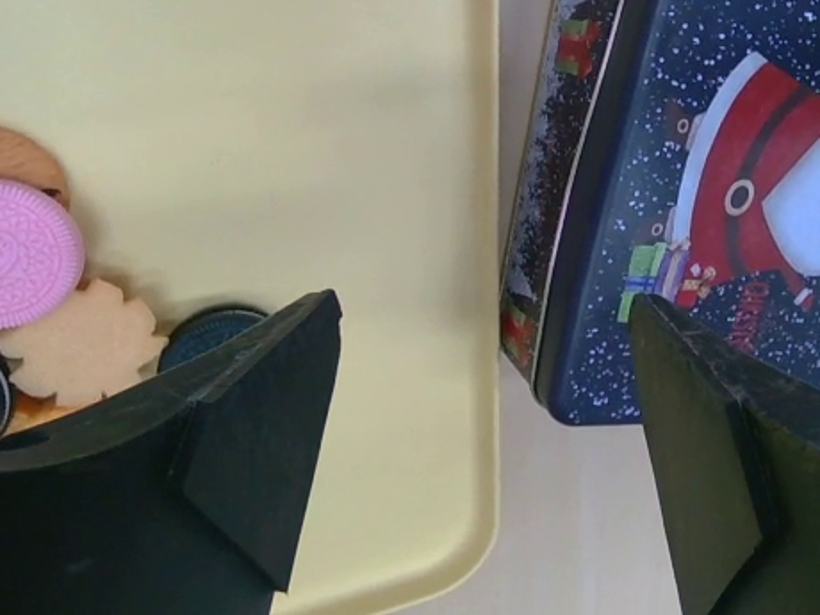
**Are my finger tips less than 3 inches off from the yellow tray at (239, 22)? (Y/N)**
N

